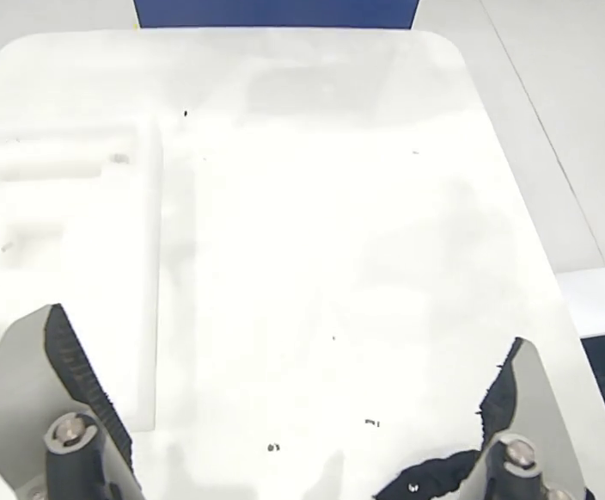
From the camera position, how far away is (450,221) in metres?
0.436

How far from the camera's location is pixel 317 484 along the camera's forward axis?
0.283 meters

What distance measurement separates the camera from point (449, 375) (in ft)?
1.116

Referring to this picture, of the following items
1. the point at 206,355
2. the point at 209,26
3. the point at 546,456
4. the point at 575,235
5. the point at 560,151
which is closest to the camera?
the point at 546,456

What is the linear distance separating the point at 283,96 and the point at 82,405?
0.487m

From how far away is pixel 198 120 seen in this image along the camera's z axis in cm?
49.1

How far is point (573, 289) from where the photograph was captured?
28.59 inches

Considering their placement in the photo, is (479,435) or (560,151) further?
(560,151)

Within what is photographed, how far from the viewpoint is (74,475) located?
0.071 meters

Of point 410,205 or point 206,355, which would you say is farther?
point 410,205

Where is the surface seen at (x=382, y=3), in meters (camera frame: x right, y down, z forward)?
(0.113, -0.344, 0.629)

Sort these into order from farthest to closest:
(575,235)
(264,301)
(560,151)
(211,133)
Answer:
(560,151) → (575,235) → (211,133) → (264,301)

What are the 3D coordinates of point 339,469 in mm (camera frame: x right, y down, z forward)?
(28, 165, 290)

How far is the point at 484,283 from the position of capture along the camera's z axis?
1.301 feet

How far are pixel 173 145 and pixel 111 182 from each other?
0.096 m

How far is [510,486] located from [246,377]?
0.275m

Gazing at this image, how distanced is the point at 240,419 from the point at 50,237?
0.744ft

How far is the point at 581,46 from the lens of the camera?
182.2cm

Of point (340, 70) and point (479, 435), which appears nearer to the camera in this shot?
point (479, 435)

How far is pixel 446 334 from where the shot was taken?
0.362 meters

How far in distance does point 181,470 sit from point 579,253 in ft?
4.310

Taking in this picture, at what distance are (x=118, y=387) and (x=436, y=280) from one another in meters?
0.292

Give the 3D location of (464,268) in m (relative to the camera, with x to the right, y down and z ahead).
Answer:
(0.159, 0.017, 0.405)
